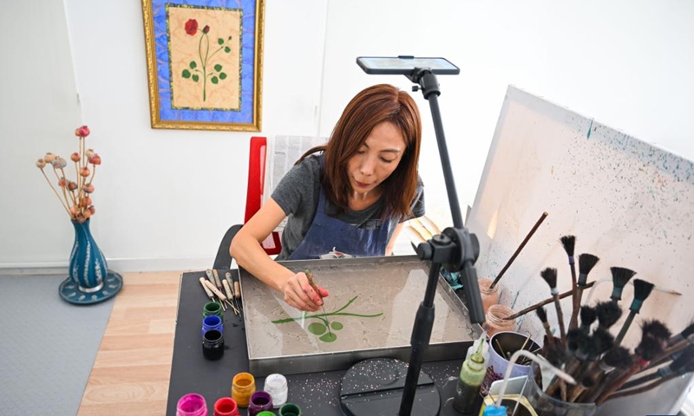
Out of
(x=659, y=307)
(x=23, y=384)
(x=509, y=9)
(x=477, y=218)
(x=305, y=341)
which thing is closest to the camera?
(x=659, y=307)

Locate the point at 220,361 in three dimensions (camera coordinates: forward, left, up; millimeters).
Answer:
(1036, 268, -327)

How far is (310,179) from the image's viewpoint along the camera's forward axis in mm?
1518

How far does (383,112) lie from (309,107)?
3.86 ft

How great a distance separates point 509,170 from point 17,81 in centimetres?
211

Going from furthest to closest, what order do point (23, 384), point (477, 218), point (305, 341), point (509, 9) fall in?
point (509, 9), point (23, 384), point (477, 218), point (305, 341)

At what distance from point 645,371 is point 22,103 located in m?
2.50

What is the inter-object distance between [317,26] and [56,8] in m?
1.10

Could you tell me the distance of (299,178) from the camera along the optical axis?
1507 millimetres

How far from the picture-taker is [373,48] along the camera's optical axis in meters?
2.36

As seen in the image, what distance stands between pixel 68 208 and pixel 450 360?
197cm

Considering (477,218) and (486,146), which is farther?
(486,146)

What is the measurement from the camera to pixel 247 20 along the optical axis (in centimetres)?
220

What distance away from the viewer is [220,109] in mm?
2354

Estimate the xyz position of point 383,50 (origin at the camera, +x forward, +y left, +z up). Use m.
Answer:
(2.37, -0.18, 0.77)

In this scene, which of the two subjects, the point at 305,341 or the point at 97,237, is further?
the point at 97,237

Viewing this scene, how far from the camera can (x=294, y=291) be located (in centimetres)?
113

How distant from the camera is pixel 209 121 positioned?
2371 mm

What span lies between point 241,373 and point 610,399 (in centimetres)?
67

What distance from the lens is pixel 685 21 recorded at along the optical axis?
2.39m

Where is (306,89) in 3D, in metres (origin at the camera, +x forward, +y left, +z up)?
(2.39, 0.20, 0.58)

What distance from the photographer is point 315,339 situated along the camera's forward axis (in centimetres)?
107
